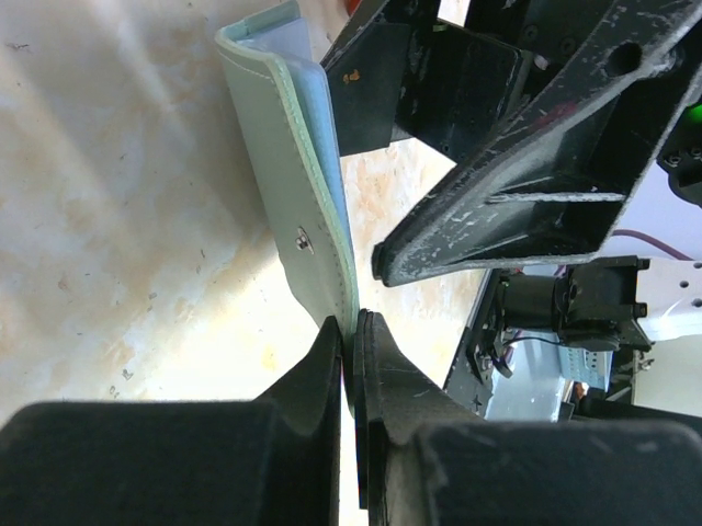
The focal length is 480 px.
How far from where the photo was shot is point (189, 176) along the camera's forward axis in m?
0.183

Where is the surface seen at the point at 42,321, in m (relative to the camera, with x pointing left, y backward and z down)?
(0.092, -0.141, 0.018)

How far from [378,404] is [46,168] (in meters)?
0.124

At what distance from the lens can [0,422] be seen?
0.438 feet

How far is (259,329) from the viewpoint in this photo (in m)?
0.221

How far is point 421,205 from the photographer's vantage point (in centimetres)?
12.5

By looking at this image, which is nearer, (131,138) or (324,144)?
(324,144)

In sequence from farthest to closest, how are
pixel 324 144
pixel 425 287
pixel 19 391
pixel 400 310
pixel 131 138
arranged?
pixel 425 287 → pixel 400 310 → pixel 131 138 → pixel 19 391 → pixel 324 144

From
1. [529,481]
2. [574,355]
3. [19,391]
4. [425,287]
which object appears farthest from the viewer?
[574,355]

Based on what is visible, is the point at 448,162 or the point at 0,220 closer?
the point at 0,220

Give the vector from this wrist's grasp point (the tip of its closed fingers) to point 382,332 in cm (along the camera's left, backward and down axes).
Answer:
(-0.7, 2.1, 0.0)

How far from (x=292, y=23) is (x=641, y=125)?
0.354 ft

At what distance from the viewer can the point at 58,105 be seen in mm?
142

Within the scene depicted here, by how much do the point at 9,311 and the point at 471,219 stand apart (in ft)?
0.435

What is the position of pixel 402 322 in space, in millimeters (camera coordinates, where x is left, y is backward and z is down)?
(-38, -348, 44)

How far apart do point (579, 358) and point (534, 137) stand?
85.7cm

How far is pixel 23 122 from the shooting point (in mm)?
134

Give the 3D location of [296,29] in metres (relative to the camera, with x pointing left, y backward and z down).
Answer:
(0.017, -0.149, -0.074)

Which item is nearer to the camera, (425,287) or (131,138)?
(131,138)

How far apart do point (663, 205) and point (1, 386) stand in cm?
76.4

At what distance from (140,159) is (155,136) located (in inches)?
0.42

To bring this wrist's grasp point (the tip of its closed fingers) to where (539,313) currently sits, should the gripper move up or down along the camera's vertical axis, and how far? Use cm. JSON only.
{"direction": "down", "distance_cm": 3.4}

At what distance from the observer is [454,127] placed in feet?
0.642

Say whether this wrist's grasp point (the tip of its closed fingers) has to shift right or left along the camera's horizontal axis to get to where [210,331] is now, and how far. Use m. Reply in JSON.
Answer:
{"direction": "left", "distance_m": 0.060}

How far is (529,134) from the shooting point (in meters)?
0.121

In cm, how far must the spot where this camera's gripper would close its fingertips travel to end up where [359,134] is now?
8.3

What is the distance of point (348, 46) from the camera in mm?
168
